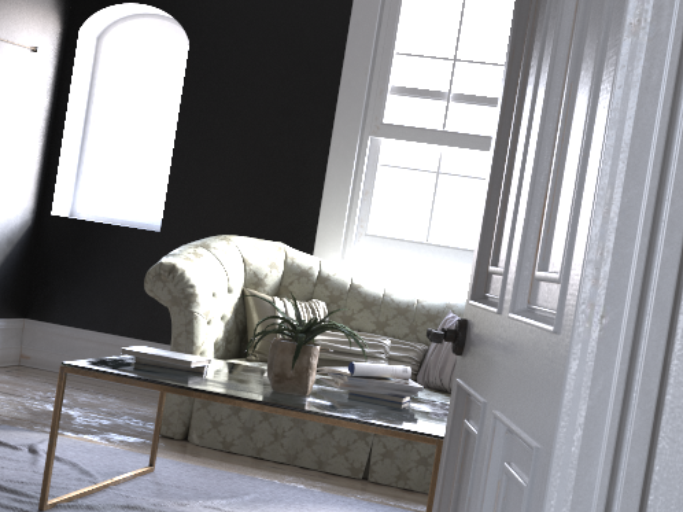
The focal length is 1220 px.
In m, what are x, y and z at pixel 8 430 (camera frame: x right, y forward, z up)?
(-1.65, 5.94, -0.86)

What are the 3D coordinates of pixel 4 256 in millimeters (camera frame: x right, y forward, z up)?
(-2270, 8119, 0)

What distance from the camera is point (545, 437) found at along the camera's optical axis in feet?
5.37

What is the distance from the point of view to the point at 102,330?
8.37 m

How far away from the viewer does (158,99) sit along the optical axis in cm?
870

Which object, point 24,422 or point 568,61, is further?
point 24,422

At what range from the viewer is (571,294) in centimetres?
162

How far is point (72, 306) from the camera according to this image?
8426mm

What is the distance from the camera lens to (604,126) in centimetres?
159

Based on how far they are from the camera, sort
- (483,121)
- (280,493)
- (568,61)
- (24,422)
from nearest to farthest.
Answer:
(568,61) → (280,493) → (24,422) → (483,121)

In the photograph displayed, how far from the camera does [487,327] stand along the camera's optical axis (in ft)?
7.45

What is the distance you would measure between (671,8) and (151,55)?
813 centimetres

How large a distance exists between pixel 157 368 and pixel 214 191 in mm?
3580

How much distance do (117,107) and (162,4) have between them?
0.87 m

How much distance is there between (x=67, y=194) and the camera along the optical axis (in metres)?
8.68

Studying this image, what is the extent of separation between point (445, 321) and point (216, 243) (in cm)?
140

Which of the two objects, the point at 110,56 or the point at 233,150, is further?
the point at 110,56

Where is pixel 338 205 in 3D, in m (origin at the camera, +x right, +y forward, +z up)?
(-0.02, 7.87, 0.33)

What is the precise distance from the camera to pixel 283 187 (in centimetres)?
811

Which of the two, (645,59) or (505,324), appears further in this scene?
(505,324)

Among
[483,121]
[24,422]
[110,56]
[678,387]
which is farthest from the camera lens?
[110,56]

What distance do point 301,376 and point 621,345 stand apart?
3.81 metres

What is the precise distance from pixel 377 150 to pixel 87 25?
7.60ft
